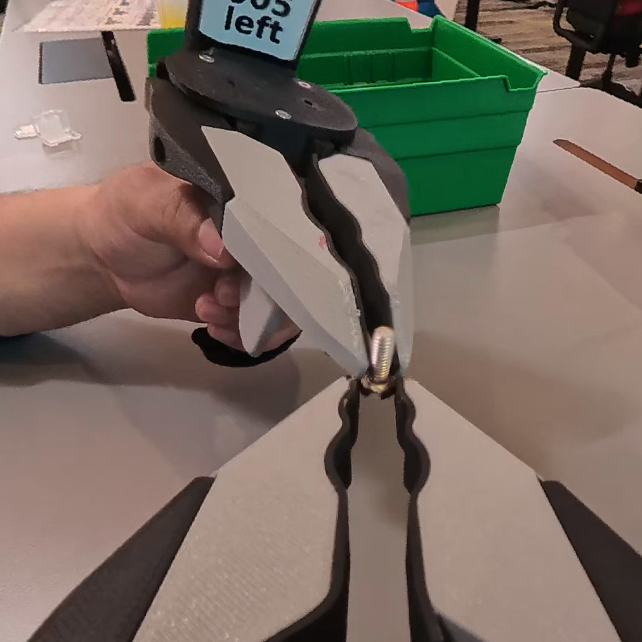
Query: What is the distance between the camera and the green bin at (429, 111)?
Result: 406 mm.
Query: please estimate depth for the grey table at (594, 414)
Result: 267 mm.
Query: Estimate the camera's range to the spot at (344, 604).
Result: 69 mm.
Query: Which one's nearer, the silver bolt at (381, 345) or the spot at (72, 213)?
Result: The silver bolt at (381, 345).
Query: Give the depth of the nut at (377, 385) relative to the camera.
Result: 139 mm.
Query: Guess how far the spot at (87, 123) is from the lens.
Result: 689 mm.
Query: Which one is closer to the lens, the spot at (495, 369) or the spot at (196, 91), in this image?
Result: The spot at (196, 91).
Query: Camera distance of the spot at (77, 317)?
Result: 319 mm.
